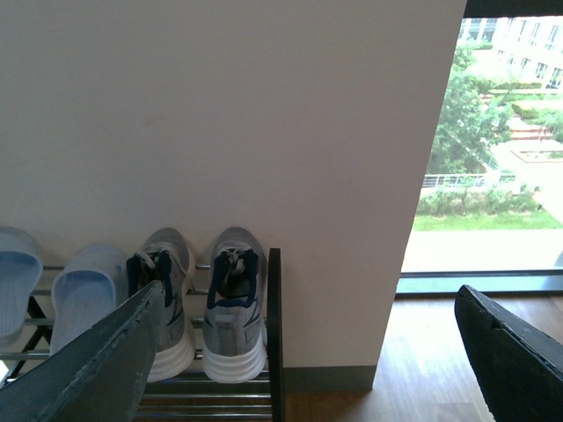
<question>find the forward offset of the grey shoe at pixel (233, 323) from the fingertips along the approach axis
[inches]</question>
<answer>It's 9.9 in.</answer>
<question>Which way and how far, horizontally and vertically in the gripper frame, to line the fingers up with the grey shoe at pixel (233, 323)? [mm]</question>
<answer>Move 72 mm left and 283 mm down.</answer>
